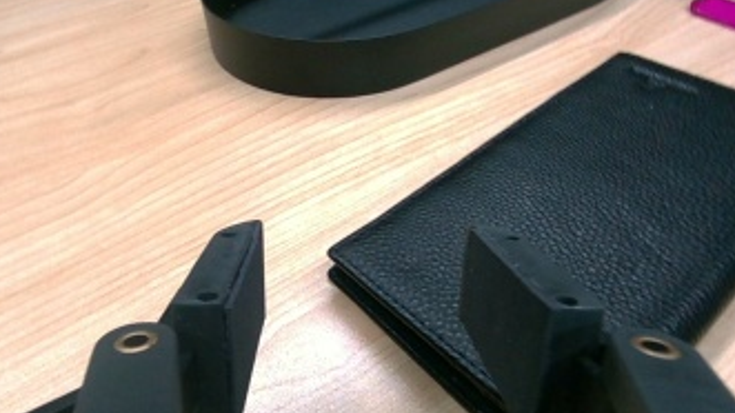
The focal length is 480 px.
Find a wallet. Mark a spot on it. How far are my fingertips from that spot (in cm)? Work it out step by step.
Where the fingertips would meet: pixel (359, 265), depth ≈ 11.4 cm
Wallet: pixel (633, 176), depth ≈ 17.8 cm
Ahead = object depth − fingertip depth = 17.8 − 11.4 = 6.4 cm
Right of the fingertips ≈ 10.8 cm
Down from the fingertips ≈ -2.9 cm
Total distance = √(ahead² + right² + down²) = √(6.4² + 10.8² + (-2.9)²) = 12.9 cm
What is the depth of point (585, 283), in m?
0.148
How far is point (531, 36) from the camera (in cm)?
28.2
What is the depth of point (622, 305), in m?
0.142
